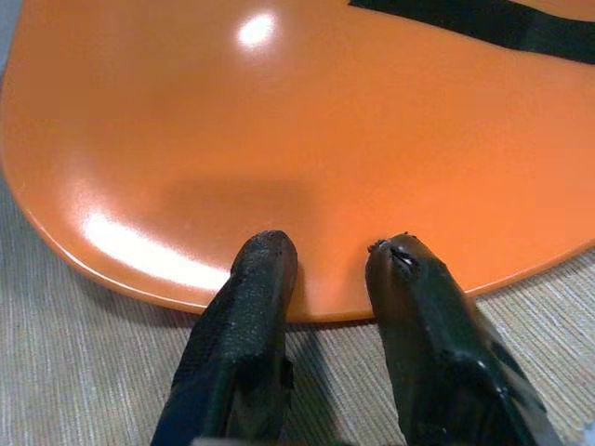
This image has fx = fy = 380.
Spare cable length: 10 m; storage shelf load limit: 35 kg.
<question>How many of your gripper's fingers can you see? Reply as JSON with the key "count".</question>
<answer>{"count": 2}</answer>
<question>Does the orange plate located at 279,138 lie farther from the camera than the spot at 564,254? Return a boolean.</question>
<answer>True</answer>
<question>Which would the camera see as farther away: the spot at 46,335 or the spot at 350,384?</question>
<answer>The spot at 46,335</answer>
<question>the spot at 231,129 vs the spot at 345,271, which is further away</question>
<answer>The spot at 231,129</answer>
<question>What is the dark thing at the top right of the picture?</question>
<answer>A black strip</answer>
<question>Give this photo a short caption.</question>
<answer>Gripper reaching toward a glossy orange surface</answer>
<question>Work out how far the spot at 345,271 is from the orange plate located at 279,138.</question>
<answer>Around 5.5cm</answer>
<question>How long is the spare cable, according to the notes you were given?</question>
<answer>The spare cable is 10 m long.</answer>
